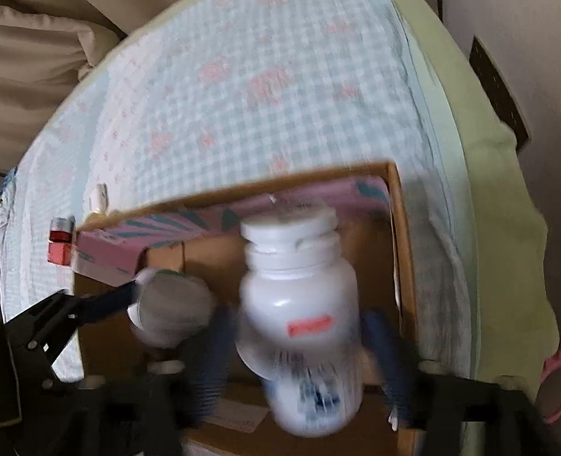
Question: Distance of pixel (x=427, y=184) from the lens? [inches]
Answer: 7.7

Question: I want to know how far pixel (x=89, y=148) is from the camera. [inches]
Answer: 17.6

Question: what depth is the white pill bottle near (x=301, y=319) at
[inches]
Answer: 3.2

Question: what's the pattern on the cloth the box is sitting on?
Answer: It has a pale blue and white check with faded pinkish patches.

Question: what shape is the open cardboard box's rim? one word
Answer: Rectangular

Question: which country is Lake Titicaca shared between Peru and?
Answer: Bolivia

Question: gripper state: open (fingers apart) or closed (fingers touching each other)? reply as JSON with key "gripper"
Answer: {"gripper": "open"}

